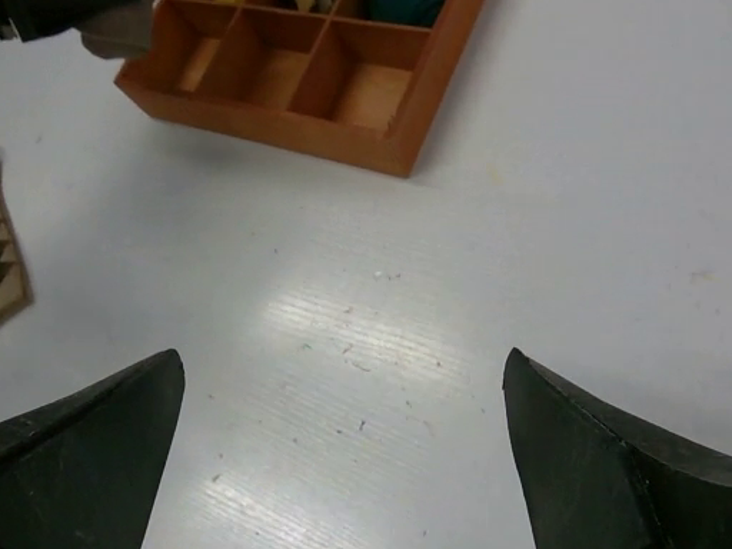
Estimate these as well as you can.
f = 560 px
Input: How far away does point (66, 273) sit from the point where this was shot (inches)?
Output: 18.9 in
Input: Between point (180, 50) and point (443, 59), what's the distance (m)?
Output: 0.252 m
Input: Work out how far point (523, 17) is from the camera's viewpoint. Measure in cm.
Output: 43.0 cm
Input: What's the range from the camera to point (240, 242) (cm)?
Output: 43.7 cm
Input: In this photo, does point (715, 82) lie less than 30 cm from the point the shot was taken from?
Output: no
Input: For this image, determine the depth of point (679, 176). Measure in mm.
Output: 354 mm
